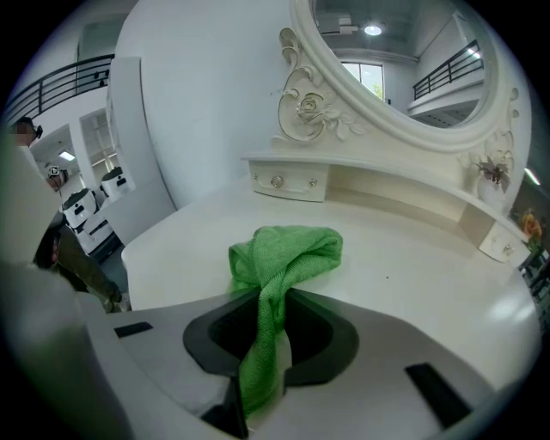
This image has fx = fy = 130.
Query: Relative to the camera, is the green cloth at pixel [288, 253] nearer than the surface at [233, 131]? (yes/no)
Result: Yes
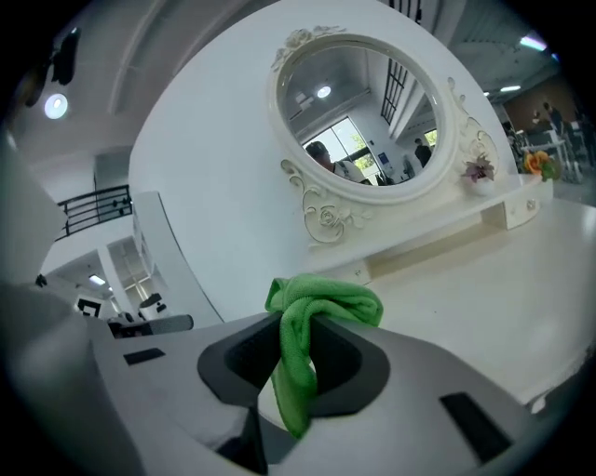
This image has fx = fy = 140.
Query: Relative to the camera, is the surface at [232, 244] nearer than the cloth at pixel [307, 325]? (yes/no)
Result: No
